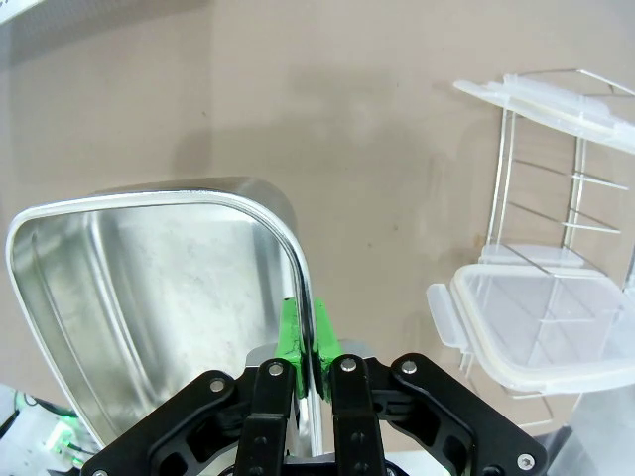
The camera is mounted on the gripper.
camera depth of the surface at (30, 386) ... 41.9cm
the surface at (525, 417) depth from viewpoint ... 38.5cm
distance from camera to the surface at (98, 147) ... 30.1cm
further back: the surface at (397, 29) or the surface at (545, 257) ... the surface at (545, 257)
